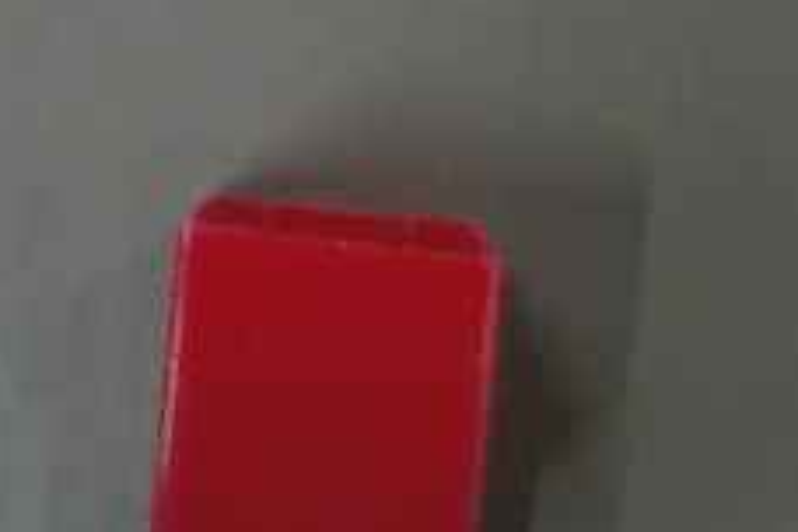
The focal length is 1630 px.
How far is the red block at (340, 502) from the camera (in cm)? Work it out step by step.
Real size ≈ 3.1 cm
Opposite edges: (154, 485), (478, 516)
Apparent size = √((478 − 154)² + (516 − 485)²) = 325 px
Distance from the camera = focal length × real size / apparent size = 1630 × 3.1 / 325 = 15.5 cm
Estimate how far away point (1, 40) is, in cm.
18.5
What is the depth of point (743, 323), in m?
0.185
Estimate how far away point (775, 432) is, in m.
0.185
